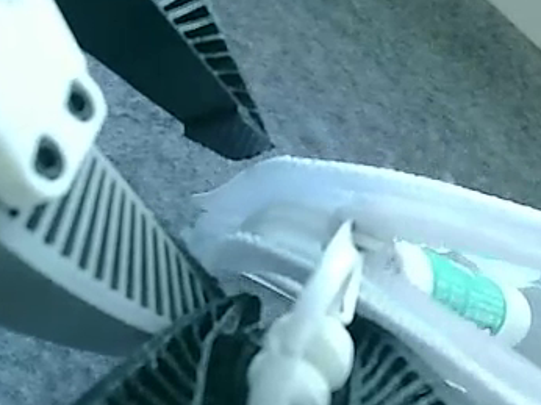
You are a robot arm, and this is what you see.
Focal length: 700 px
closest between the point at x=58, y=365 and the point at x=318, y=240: The point at x=318, y=240.
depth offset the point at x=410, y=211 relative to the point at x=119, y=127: -0.20 m.
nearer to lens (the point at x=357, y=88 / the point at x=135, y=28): The point at x=135, y=28.
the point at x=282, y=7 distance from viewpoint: 0.41 m.
